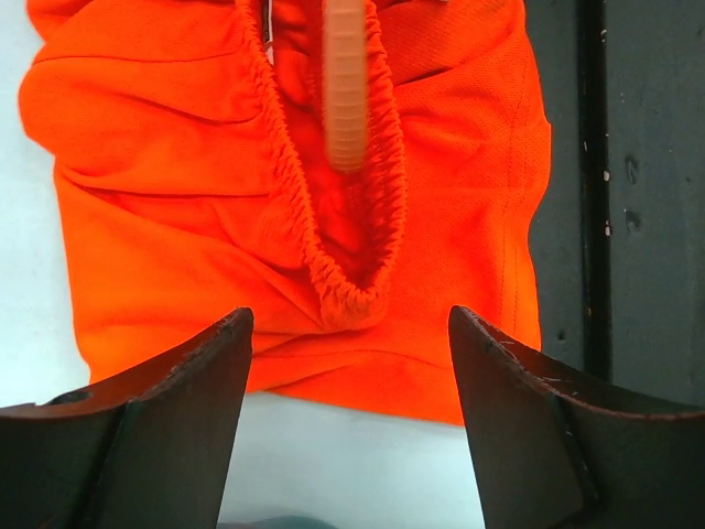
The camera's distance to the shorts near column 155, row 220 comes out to 244mm.
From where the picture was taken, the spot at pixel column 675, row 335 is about 222mm away.
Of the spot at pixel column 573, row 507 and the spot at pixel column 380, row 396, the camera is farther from the spot at pixel column 380, row 396.
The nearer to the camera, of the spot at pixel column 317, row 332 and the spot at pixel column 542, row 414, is the spot at pixel column 542, row 414.
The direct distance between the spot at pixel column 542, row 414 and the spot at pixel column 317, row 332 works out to 159mm.
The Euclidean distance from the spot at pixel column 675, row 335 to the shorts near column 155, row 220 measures 288mm.
